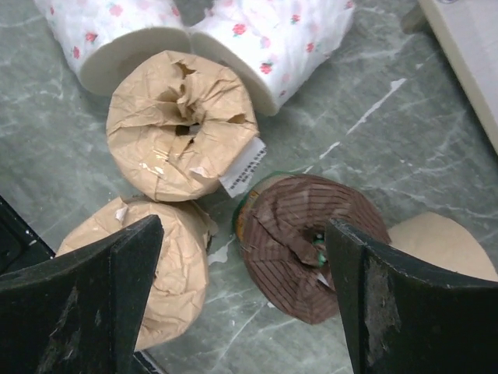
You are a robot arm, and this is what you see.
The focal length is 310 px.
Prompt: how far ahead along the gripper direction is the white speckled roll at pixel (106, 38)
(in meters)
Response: 0.155

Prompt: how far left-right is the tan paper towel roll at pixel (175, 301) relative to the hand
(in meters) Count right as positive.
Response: -0.054

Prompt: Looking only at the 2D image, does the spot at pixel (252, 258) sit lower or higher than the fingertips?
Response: lower

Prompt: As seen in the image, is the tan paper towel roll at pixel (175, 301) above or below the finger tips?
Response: below

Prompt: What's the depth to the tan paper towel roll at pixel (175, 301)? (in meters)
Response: 0.220

